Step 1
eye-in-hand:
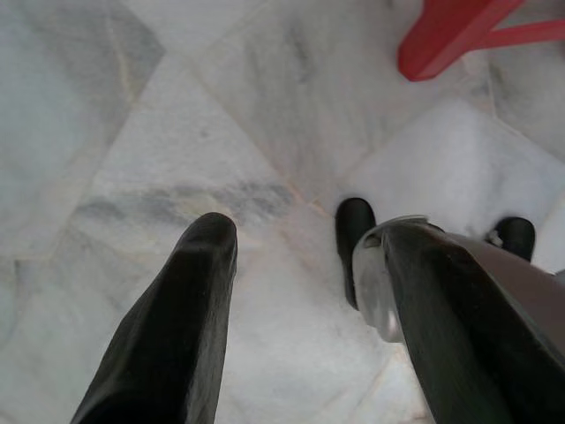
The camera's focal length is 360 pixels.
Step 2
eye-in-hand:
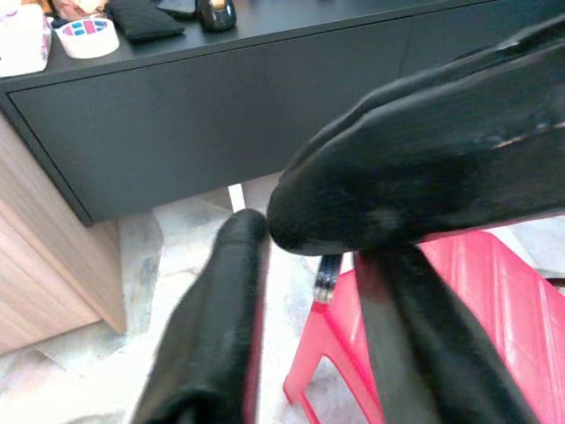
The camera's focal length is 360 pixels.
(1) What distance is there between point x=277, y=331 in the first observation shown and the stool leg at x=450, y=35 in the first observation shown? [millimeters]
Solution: 537 millimeters.
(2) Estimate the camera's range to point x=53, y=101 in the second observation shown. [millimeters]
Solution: 612 millimeters.
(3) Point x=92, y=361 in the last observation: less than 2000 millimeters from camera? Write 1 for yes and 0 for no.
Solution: 1
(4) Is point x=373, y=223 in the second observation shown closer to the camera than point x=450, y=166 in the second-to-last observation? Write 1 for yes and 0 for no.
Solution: 1
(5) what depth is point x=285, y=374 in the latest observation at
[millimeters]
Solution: 787 millimeters.
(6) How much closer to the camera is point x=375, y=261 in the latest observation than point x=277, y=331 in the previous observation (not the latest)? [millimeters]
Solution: 574 millimeters.
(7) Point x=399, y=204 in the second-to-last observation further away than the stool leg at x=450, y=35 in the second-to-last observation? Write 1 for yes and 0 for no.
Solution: 1
